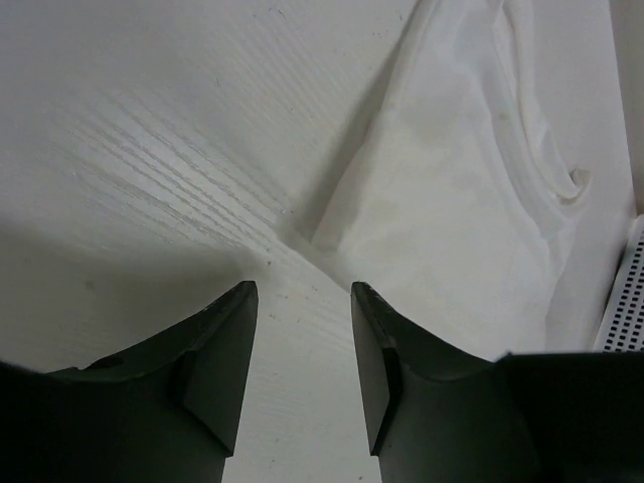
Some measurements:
Q1. Measured from the camera, is the spot at (152,50) farther than the spot at (288,438)? Reply YES or NO.
A1. NO.

Q2. Measured from the camera, is the spot at (611,194) farther than the spot at (87,337)? Reply YES or NO.
A2. YES.

Q3. Less than 24 cm from the camera: is that where the spot at (367,350) is? Reply YES or NO.
A3. YES.

Q4. Measure how far the spot at (367,350) and the spot at (152,50) are from each other. In centimetres, please. A rough figure will do. Tell me briefly.
A4. I get 11 cm.

Q5. need distance the spot at (288,438) to the spot at (611,194)
In centimetres, please. A rough figure will do. Tell me briefly.
A5. approx 54 cm

Q6. Judging from the image, how far is the spot at (87,337) from the spot at (232,452)? In centimetres, please. A rough figure will do. Tell me briefly.
A6. Approximately 6 cm.

Q7. How far does the spot at (115,239) lie from the point of view of this shot? In centimetres, please. A rough figure will do. Tell me briefly.
A7. 12 cm.

Q8. 6 cm: is the spot at (232,452) farther than that from the camera? Reply YES or NO.
A8. YES.

